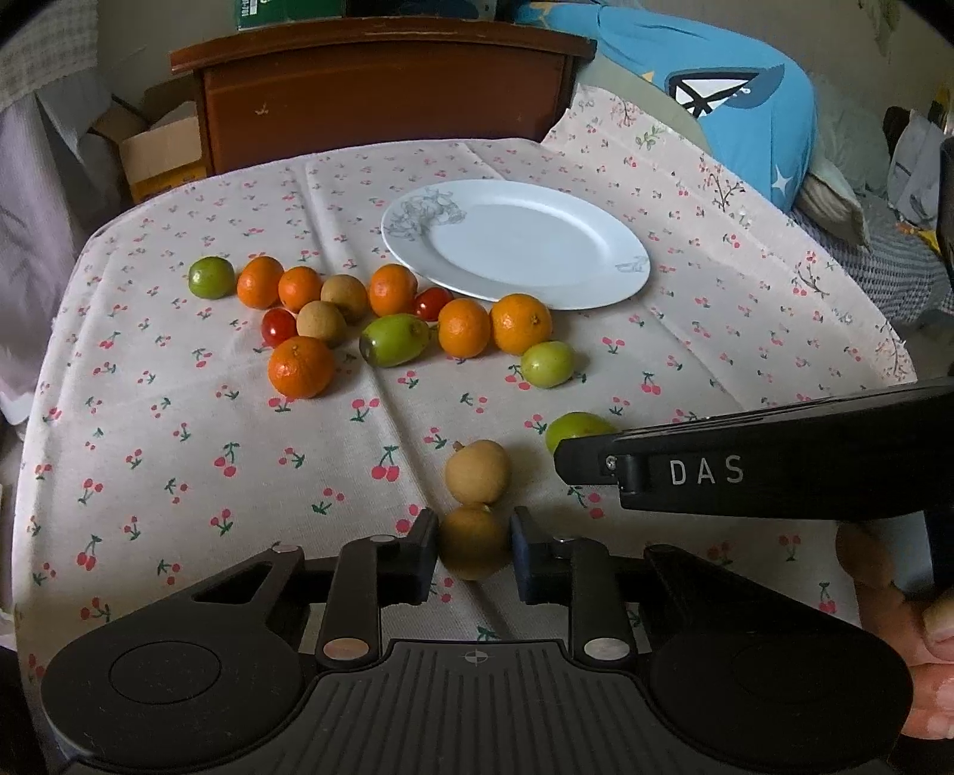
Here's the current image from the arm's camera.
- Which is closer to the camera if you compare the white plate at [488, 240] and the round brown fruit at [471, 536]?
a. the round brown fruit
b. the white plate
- a
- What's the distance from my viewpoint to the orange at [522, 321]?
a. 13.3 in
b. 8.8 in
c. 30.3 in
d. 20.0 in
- b
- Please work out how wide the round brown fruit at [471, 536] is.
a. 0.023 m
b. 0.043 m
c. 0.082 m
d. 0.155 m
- a
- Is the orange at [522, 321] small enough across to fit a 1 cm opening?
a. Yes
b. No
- b
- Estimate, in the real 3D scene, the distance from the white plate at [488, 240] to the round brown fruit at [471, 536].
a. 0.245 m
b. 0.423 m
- a
